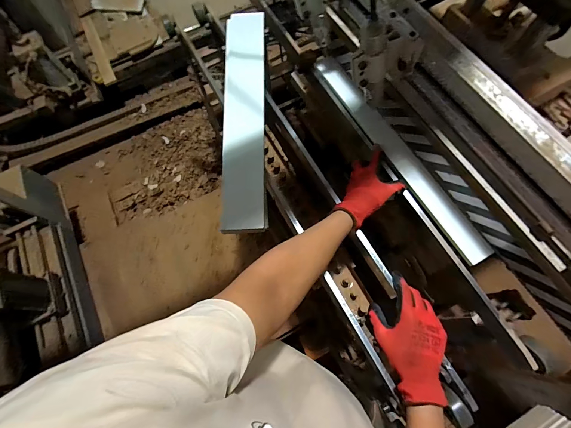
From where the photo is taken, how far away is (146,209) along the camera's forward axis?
1.403m

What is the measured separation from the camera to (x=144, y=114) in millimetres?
1569

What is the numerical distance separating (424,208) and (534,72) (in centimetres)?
37.6

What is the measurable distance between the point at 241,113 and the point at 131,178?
1174 mm

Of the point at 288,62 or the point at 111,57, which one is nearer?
the point at 288,62

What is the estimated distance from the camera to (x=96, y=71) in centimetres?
141.5

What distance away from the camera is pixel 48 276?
957mm

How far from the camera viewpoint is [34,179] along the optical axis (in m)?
1.120

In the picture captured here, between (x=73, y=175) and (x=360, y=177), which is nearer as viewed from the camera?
(x=360, y=177)

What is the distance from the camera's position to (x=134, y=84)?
1589 mm

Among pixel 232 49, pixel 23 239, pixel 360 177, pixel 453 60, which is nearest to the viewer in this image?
pixel 453 60

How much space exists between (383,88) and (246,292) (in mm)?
500

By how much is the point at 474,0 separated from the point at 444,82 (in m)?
0.344

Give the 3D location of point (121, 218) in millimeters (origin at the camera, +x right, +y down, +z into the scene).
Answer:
(-773, 20, 1381)

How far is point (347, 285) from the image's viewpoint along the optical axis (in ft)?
2.077

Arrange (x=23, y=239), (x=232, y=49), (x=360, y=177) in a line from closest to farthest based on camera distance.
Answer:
(x=360, y=177) → (x=232, y=49) → (x=23, y=239)

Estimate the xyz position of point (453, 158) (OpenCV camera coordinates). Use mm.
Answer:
(306, -101, 535)

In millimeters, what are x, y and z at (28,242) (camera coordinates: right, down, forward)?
(-882, 97, 1005)

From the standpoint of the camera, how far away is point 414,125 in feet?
1.901

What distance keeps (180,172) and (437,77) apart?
1.288m

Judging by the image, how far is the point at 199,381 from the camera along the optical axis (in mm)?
213

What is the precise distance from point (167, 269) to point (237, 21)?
2.880ft

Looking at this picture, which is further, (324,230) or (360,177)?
(360,177)
